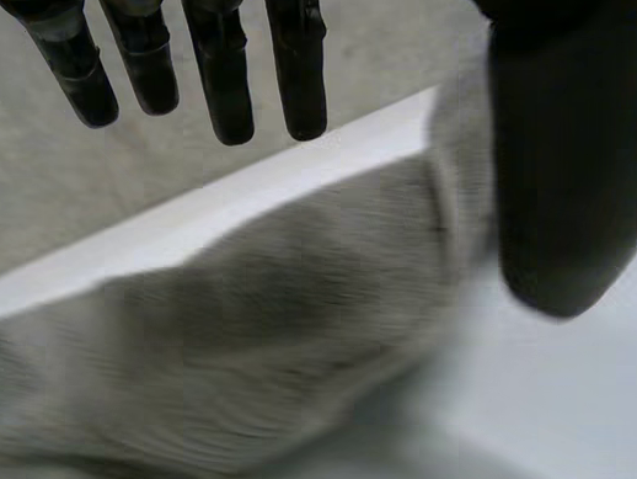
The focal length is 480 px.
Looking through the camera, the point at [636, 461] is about 208 mm away.
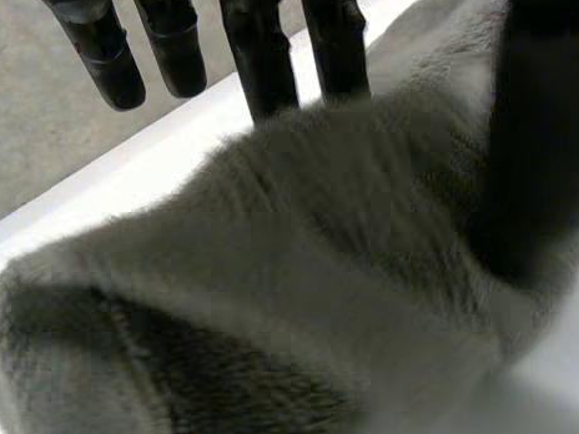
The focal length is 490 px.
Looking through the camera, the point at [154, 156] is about 506 mm away.
